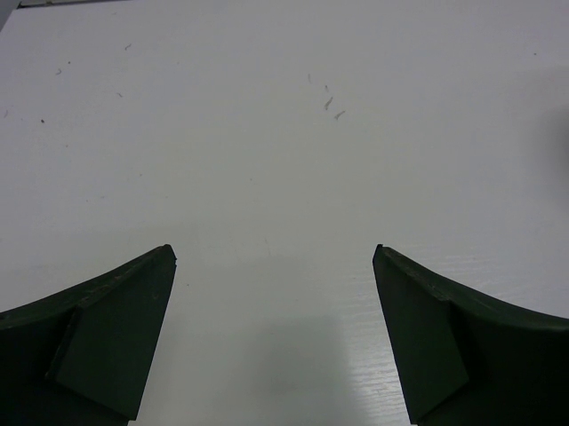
- What distance is the surface at (427, 34) from the camera at?
- Its depth is about 368 mm.
- How far is the surface at (444, 173) from where the picture was taken?
- 269 mm.
- Which is nearest the camera out of the surface at (213, 374) and the surface at (240, 159)?
- the surface at (213, 374)
- How far is the surface at (294, 360) from where the picture was taken?
- It's about 201 mm away.
